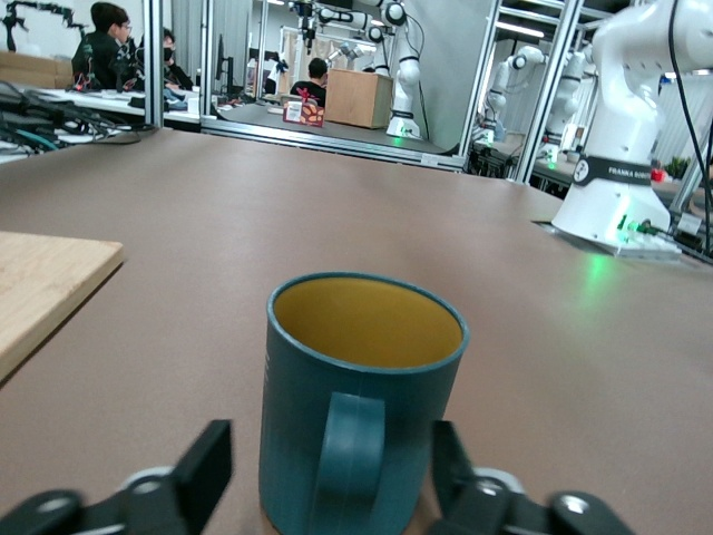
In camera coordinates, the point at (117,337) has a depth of 0.290 m.
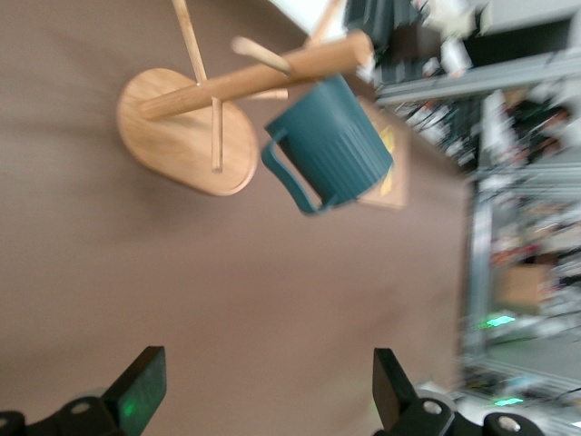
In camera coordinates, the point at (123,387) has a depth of 0.116 m.
